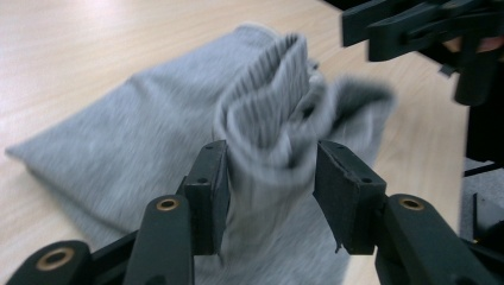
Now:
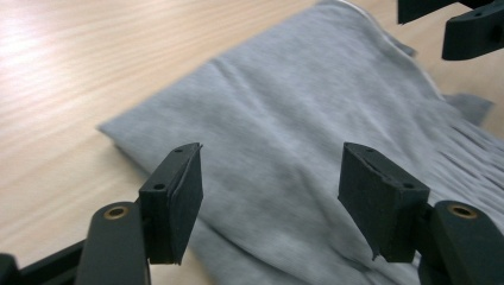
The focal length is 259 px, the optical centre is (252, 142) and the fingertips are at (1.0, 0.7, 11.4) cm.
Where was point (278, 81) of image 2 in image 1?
[201, 98]
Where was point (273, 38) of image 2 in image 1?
[196, 59]
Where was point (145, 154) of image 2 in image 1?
[62, 174]
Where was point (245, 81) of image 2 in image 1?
[167, 100]
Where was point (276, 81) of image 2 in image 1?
[198, 98]
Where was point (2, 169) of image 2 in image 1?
out of view
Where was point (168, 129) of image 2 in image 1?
[86, 147]
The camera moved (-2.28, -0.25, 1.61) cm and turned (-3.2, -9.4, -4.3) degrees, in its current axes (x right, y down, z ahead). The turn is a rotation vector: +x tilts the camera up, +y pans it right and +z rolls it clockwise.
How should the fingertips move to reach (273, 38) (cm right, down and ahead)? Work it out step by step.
Same point in image 1: (196, 59)
Lens distortion: small
With the camera's turn undone = (196, 59) rotated by (3.2, 9.4, 4.3) degrees = (246, 42)
Disparity in x = 246 - 273 = -27 px
Pixels from centre = 246 - 252 = -6 px
Depth = (focal length * move right - pixels from centre * move ahead) / disparity = (259 * (-2.28) - (-6) * 1.61) / (-27) = (-590.52 - (-9.66)) / (-27) = -580.86 / (-27) = 21.5 cm
Right of the camera = (x - centre x) * depth / focal length = (273 - 252) * 21.5 / 259 = 1.7 cm
Down from the camera = (y - centre y) * depth / focal length = (38 - 142) * 21.5 / 259 = -8.6 cm
From the fingertips = (right, down, depth) - fingertips = (1.7, -8.6, 21.5) - (1.0, 0.7, 11.4) = (0.7, -9.3, 10.1) cm
Between the fingers? no
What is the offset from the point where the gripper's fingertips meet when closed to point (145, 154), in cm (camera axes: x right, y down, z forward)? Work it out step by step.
Same point in image 1: (62, 174)
Lens distortion: small, but the point shifts too little to triangulate reliably
Estimated depth ~ 14.5 cm
Right of the camera = (x - centre x) * depth / focal length = (145 - 252) * 14.5 / 259 = -6.0 cm
Down from the camera = (y - centre y) * depth / focal length = (154 - 142) * 14.5 / 259 = 0.7 cm
From the fingertips = (right, down, depth) - fingertips = (-6.0, 0.7, 14.5) - (1.0, 0.7, 11.4) = (-7.0, 0.0, 3.1) cm
Between the fingers? no
